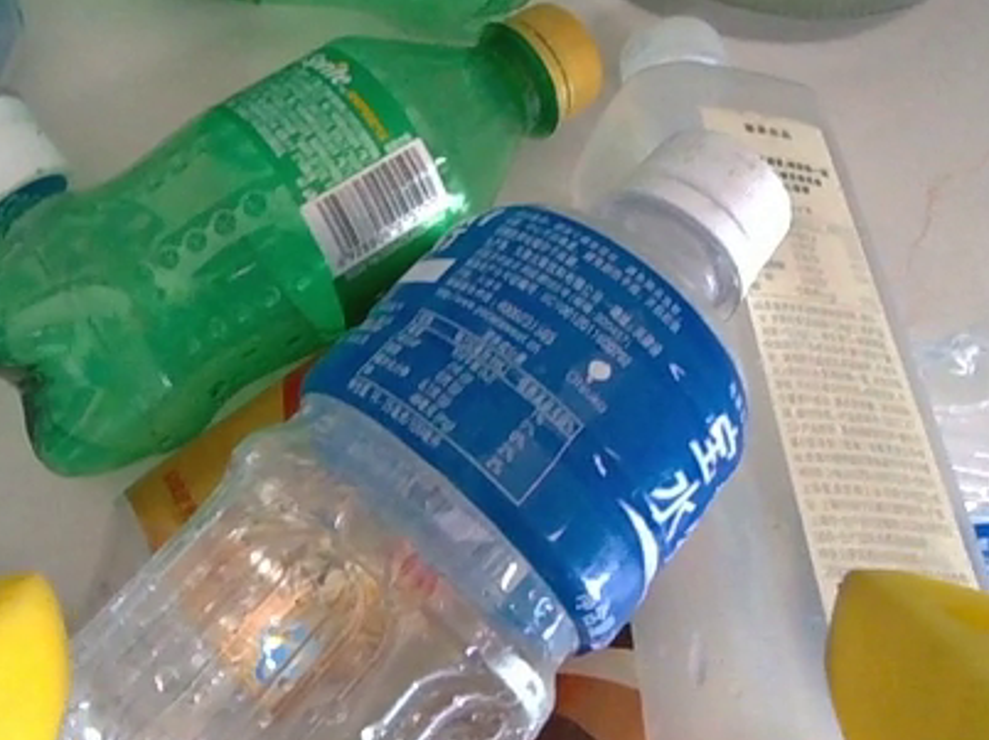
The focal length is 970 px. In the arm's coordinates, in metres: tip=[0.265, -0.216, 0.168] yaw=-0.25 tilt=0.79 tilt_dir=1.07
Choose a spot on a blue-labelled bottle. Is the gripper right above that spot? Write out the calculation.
Blue-labelled bottle: at (503, 438)
Going straight down, the gripper lands at: (370, 610)
Gap right in the image ≈ 0.017 m
Gap up in the image ≈ 0.023 m
Image right, in the arm's axes = (cos(yaw), sin(yaw)) = (cos(-0.25), sin(-0.25)) = (0.969, -0.247)
Image up, in the arm's axes = (-sin(yaw), cos(yaw)) = (0.247, 0.969)
Move = gap right × image right + gap up × image up = 0.017 × (0.969, -0.247) + 0.023 × (0.247, 0.969) = (0.022, 0.018) m
New position = tip + move = (0.265, -0.216) + (0.022, 0.018) = (0.287, -0.198) m
Distance to move = √(0.022² + 0.018²) = 0.028 m
Lined up (within 0.02 m)? 0.028 ≥ 0.02, so no
